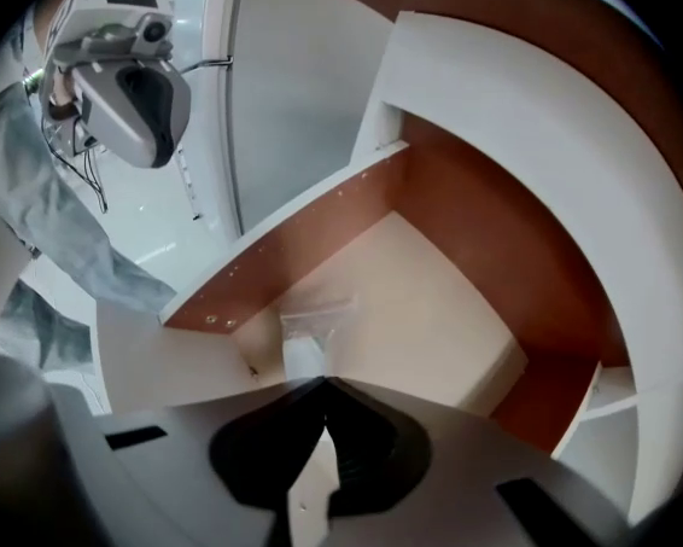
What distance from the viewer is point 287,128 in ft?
1.224

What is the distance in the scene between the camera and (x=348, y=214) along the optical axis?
0.174 meters

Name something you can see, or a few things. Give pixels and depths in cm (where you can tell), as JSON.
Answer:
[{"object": "small clear packet", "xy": [304, 338]}, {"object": "pale floor", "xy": [424, 316], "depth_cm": 18.7}]

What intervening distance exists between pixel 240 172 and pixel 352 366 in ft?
1.532

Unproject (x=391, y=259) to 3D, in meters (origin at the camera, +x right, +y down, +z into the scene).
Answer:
(0.059, -0.017, 0.210)

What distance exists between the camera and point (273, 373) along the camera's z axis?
17.7cm

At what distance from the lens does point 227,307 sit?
5.93 inches

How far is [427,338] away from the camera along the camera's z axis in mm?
179

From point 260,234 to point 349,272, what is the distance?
111 mm

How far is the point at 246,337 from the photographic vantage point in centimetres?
18.8

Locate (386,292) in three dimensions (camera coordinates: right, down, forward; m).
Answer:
(0.050, 0.021, 0.199)

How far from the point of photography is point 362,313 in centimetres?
19.3

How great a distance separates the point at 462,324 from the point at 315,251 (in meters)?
0.180

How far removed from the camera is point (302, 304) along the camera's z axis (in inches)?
7.84

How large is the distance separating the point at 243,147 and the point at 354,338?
445 mm

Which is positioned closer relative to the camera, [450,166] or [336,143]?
[450,166]

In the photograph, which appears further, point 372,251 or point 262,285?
point 372,251

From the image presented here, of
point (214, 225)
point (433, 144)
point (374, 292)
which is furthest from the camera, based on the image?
point (214, 225)
